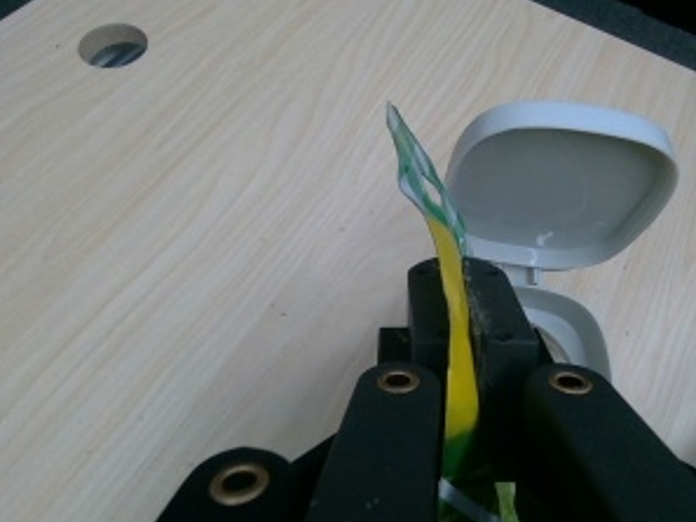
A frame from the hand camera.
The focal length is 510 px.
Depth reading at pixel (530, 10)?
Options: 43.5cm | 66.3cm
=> 43.5cm
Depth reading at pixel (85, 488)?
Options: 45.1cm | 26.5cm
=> 26.5cm
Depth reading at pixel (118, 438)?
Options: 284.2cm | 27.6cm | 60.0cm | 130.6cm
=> 27.6cm
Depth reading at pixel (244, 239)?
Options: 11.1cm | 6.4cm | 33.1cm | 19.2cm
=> 33.1cm
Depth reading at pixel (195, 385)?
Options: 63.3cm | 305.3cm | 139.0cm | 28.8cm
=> 28.8cm
